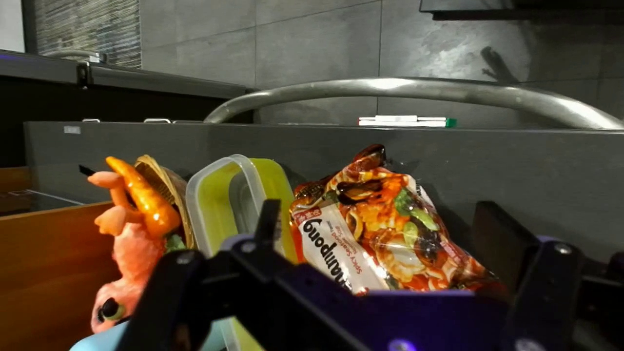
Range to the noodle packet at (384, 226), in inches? 11.2 inches.
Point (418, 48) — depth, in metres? 1.174 metres.
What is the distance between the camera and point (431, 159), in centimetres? 31.6 centimetres.
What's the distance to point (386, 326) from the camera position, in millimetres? 74 millimetres.
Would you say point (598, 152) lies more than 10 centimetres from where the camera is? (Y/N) Y.
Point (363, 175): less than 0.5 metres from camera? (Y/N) Y.
